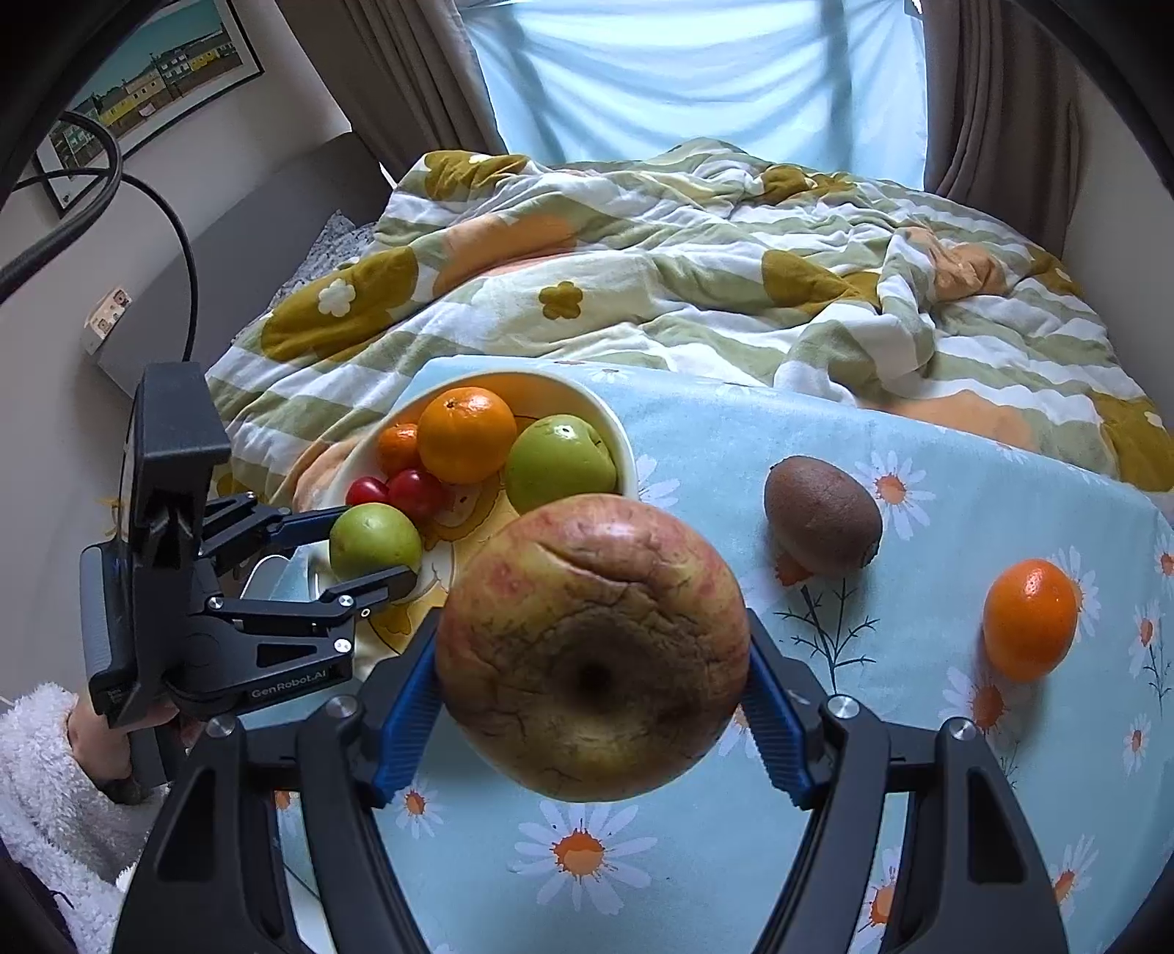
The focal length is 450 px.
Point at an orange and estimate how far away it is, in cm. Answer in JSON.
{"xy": [467, 428], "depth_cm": 23.2}
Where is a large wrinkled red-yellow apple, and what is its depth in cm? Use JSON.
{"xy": [593, 641], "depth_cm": 7.7}
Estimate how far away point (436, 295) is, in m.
0.702
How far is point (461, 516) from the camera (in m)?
0.256
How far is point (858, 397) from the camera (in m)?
0.404
